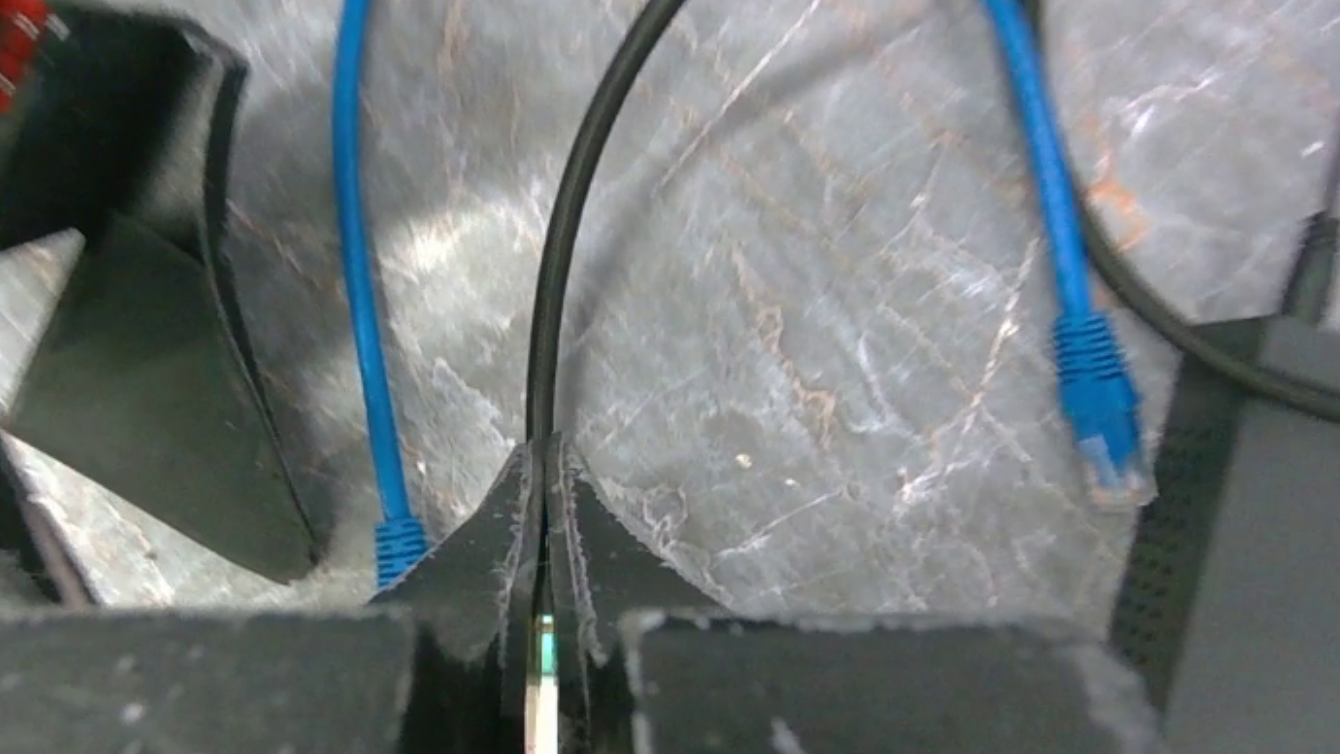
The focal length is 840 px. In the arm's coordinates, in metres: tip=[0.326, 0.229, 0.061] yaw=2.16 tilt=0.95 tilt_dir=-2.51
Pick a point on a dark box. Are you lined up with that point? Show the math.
Dark box: at (1271, 558)
Where the gripper would land if lowered vertically: (560, 447)
Gap right in the image ≈ 0.143 m
Gap up in the image ≈ -0.021 m
Image right, in the arm's axes = (cos(yaw), sin(yaw)) = (cos(2.16), sin(2.16)) = (-0.556, 0.831)
Image up, in the arm's axes = (-sin(yaw), cos(yaw)) = (-0.831, -0.556)
Move = gap right × image right + gap up × image up = 0.143 × (-0.556, 0.831) + (-0.021) × (-0.831, -0.556) = (-0.062, 0.131) m
Target = tip + move = (0.326, 0.229) + (-0.062, 0.131) = (0.264, 0.360) m
Length of the move = √((-0.062)² + 0.131²) = 0.145 m
Lined up (within 0.02 m)? 0.145 ≥ 0.02, so no
